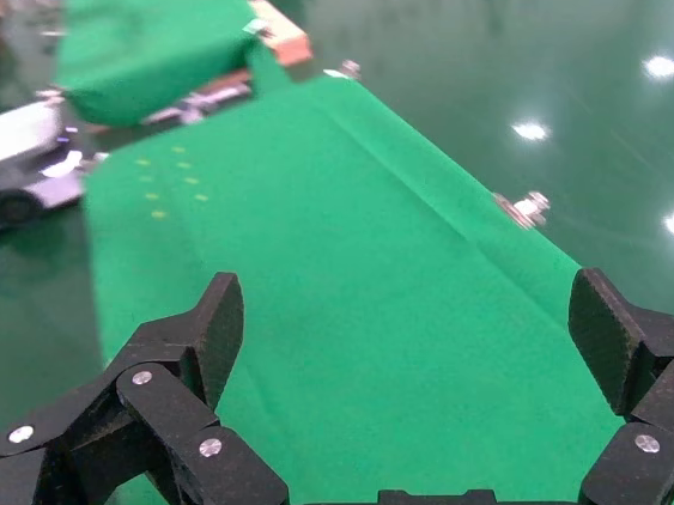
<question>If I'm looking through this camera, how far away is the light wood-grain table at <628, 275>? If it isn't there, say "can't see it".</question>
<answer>can't see it</answer>
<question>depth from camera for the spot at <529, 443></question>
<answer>18.3 inches</answer>
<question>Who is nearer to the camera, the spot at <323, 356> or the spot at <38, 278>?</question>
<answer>the spot at <323, 356></answer>
